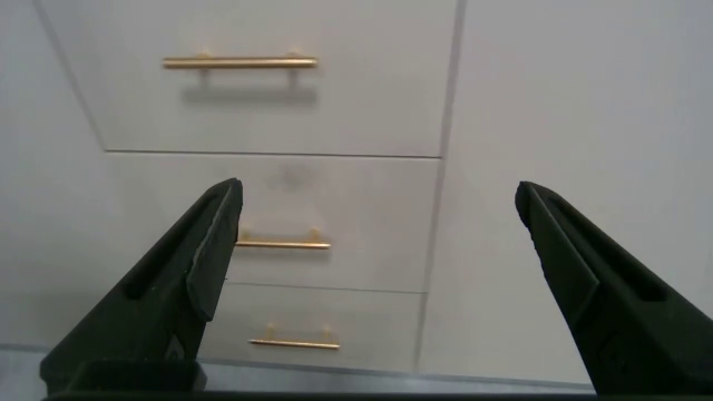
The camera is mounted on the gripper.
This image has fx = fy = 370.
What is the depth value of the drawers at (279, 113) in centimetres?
The depth is 38.7 cm.

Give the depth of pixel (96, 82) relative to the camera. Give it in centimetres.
The camera is 37.6 cm from pixel (96, 82).

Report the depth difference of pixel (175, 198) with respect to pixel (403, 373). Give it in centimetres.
Just about -26.9 cm.

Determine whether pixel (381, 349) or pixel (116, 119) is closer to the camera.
The closer one is pixel (116, 119).

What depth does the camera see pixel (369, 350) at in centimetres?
Maybe 65.4 cm.

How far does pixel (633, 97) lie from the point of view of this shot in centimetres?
I'd estimate 36.3 cm.

